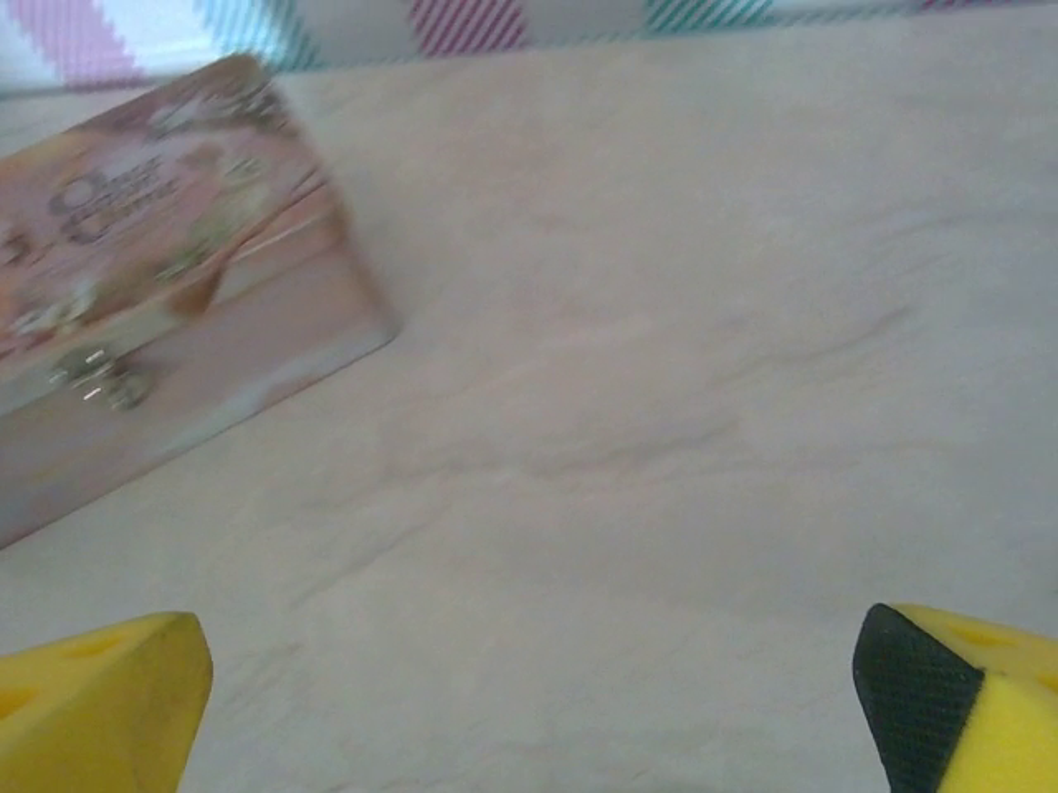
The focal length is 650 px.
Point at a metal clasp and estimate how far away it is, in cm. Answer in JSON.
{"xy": [90, 370], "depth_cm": 25.9}
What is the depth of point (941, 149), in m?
0.337
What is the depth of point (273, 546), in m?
0.283
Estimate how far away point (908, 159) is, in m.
0.338
